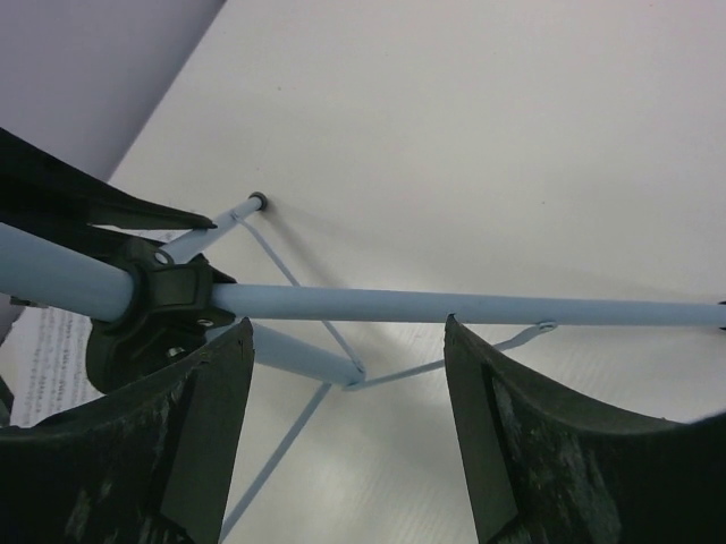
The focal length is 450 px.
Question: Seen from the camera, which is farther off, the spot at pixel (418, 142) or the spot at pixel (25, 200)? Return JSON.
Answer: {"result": "spot at pixel (418, 142)"}

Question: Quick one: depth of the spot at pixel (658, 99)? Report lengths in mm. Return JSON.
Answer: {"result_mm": 337}

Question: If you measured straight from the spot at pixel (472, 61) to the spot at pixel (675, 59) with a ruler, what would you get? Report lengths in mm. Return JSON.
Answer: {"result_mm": 167}

